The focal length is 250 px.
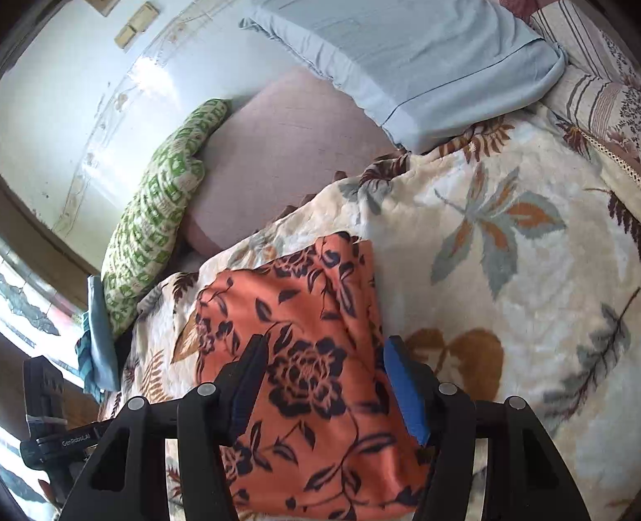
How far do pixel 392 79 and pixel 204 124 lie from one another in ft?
1.38

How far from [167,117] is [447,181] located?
0.77 metres

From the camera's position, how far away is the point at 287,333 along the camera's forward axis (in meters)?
0.22

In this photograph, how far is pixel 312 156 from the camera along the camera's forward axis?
1.375 feet

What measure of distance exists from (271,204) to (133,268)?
36.6 cm

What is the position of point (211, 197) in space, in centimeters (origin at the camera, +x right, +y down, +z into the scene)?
(-22.3, -13.1, 47.9)

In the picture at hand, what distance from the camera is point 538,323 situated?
0.459ft

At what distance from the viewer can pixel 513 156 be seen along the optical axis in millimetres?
226

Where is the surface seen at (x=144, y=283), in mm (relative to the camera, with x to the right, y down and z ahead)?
(-432, 51, 513)

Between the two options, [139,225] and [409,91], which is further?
[139,225]

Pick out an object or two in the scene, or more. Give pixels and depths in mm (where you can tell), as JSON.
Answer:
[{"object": "garment", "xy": [314, 362]}, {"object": "green checked pillow", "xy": [162, 222], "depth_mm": 446}, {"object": "mauve cushion", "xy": [286, 156], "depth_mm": 426}, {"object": "light blue pillow", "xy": [422, 61]}]

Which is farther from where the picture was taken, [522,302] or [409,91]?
[409,91]

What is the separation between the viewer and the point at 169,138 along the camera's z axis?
0.45 metres

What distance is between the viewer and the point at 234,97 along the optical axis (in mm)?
575

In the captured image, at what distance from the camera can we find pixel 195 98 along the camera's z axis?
1.822 ft

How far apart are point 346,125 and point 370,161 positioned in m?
0.07

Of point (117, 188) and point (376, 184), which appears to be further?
point (117, 188)

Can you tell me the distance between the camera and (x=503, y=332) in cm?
15.7
